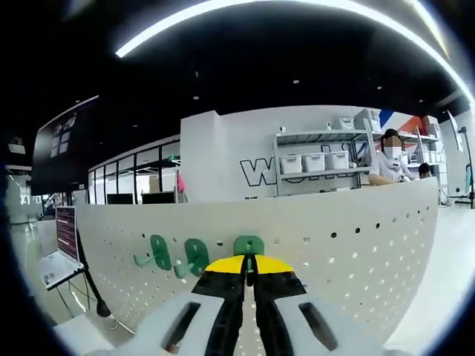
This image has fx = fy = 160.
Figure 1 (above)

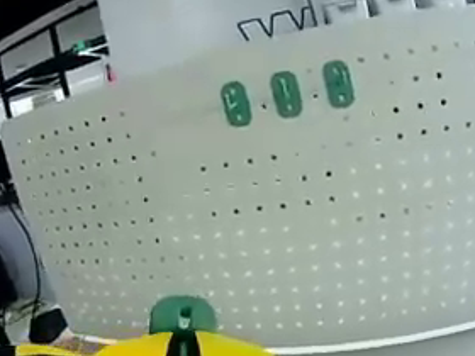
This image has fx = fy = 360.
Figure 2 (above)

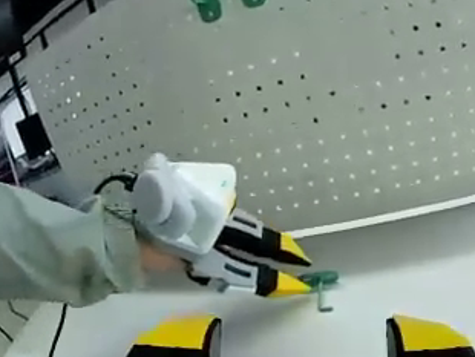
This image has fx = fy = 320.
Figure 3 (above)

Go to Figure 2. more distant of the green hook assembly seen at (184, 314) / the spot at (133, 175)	The spot at (133, 175)
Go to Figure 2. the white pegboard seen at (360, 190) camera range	13.7 inches
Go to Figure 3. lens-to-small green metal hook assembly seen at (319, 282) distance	12.9 inches
